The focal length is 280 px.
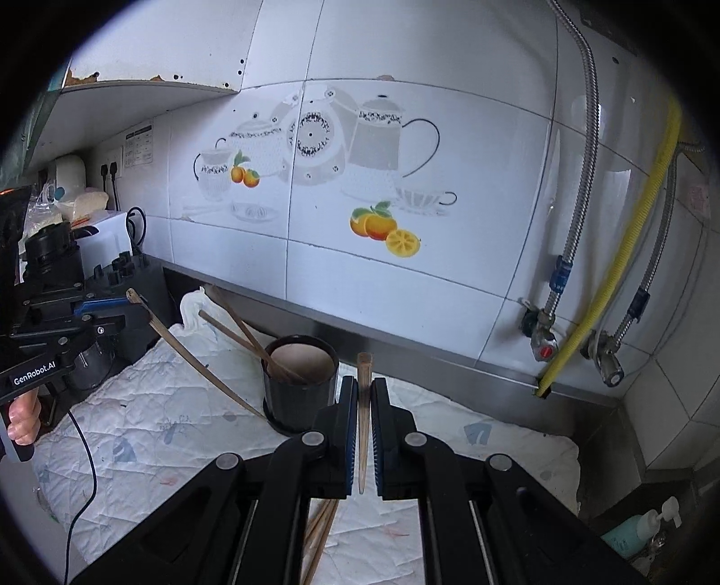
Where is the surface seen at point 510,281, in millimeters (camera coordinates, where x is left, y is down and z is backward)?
(-196, -40, -325)

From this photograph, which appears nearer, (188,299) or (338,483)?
(338,483)

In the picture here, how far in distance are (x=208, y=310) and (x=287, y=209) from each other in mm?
266

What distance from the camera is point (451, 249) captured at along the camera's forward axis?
0.335 m

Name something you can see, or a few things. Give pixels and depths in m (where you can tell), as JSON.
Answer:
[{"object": "soap bottle", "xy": [639, 531]}, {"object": "holder", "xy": [299, 383]}, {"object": "yellow hose", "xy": [608, 288]}, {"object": "white quilted cloth", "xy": [158, 405], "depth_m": 0.338}]

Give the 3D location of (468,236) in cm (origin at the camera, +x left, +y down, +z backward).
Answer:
(-13.5, -9.4, -32.0)

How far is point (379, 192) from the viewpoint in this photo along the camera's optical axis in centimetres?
33.2

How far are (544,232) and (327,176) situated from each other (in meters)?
0.294

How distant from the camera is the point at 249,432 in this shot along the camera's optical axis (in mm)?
350

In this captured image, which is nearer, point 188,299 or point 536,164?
point 536,164

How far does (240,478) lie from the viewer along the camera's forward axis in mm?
60

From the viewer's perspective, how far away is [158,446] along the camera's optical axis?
0.281 metres

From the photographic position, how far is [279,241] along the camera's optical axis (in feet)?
1.354

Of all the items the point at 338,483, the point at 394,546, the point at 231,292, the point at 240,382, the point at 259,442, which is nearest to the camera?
the point at 338,483

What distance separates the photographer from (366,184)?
33.1 cm

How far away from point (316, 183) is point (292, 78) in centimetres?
17.4

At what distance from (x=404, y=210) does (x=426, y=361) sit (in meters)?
0.214

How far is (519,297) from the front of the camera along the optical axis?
1.079 ft
